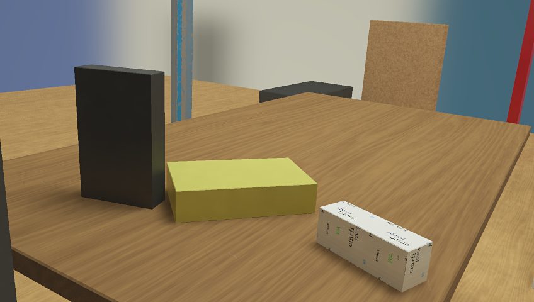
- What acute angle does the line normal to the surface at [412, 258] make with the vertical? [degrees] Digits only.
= 90
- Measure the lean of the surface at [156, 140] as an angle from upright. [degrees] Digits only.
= 0
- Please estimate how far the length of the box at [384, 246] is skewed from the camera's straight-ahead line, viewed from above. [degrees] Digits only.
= 38
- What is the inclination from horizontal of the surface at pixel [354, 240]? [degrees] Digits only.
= 90
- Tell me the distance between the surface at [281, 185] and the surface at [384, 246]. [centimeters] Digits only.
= 18.7
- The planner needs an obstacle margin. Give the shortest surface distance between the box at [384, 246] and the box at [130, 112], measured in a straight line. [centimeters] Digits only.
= 23.1
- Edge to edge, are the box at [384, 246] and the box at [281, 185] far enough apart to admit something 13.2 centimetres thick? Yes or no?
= no
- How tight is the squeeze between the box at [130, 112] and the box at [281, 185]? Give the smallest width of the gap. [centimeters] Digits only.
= 0.6
